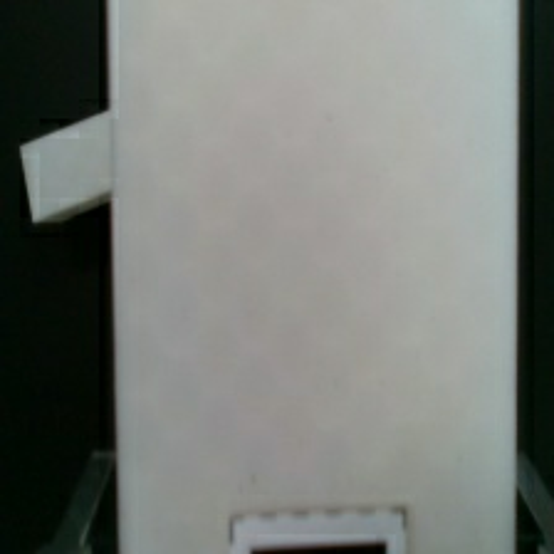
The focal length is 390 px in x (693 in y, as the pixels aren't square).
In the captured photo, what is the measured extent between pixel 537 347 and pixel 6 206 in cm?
30.4

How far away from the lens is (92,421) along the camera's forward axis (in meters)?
0.22

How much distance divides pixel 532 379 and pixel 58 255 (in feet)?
0.90

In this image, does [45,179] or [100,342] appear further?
[100,342]

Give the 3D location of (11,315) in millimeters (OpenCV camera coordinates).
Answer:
(-144, 13, 210)

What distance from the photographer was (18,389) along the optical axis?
21.2 centimetres

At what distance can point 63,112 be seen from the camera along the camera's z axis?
20.7 cm

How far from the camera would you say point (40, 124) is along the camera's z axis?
0.676 ft

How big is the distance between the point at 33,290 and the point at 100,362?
0.04 metres

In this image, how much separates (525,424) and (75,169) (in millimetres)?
261

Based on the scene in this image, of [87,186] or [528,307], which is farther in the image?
[528,307]

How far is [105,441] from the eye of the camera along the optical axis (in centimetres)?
21.8

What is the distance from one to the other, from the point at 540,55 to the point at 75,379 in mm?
283

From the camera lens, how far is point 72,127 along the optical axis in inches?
7.08

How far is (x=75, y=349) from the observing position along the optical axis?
0.21m

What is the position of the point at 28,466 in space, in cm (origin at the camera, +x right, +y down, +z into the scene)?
(-13.8, 6.0, 21.4)

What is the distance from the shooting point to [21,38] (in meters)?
0.20

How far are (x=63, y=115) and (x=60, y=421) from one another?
0.306 feet

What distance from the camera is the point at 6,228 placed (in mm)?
207

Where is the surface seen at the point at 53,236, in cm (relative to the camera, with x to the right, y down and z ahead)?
(-12.2, -1.1, 21.0)
